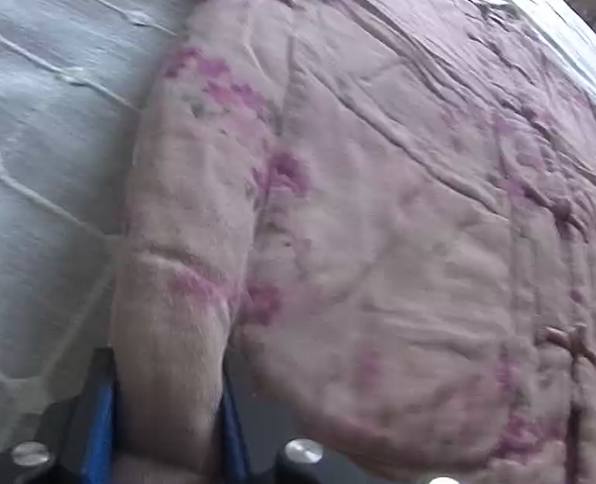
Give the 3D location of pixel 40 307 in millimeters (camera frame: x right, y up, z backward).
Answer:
(-91, -24, -151)

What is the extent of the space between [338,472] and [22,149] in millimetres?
179

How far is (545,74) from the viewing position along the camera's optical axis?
1.719 feet

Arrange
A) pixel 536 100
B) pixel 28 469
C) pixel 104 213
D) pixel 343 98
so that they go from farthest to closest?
pixel 536 100
pixel 343 98
pixel 104 213
pixel 28 469

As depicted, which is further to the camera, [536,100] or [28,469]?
[536,100]

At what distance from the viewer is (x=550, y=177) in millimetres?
365

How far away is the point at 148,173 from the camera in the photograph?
0.495 ft

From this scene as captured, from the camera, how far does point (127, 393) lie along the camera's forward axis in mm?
107

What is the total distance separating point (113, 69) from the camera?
0.733 ft

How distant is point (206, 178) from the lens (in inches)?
6.14

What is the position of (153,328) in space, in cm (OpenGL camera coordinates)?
(-3.6, -2.2, -11.5)

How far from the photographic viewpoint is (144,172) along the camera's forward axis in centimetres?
15.1

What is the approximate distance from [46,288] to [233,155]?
0.280 ft

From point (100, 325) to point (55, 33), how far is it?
168mm

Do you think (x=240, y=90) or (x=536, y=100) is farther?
(x=536, y=100)

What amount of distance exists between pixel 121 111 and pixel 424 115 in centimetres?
18.5

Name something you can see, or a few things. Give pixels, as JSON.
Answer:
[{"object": "pink quilted garment", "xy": [419, 240]}]

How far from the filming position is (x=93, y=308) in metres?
0.161
